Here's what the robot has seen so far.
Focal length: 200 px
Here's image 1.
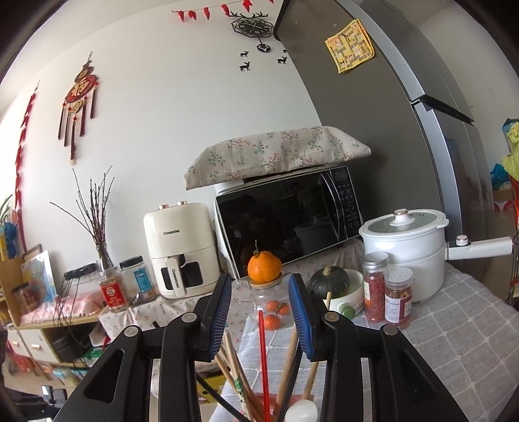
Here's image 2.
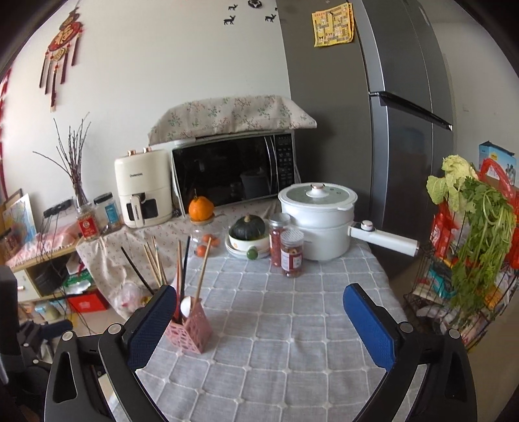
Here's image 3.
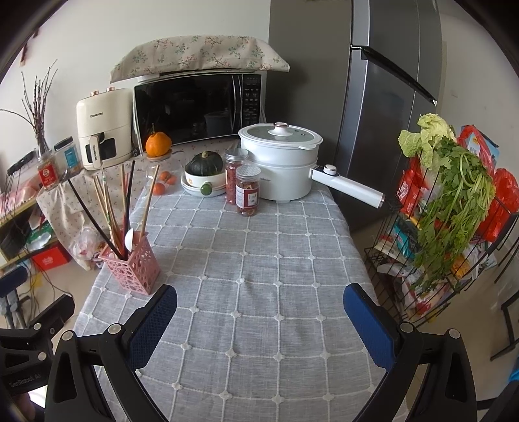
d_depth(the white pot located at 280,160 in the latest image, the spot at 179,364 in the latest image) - 22.8 centimeters
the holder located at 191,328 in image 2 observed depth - 30.3 centimeters
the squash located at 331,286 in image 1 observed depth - 40.5 centimeters
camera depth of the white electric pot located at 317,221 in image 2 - 48.8 centimeters
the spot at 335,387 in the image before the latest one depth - 23.5 centimeters
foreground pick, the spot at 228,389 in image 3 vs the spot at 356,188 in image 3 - the spot at 228,389 in image 3
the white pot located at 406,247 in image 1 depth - 31.3 centimeters
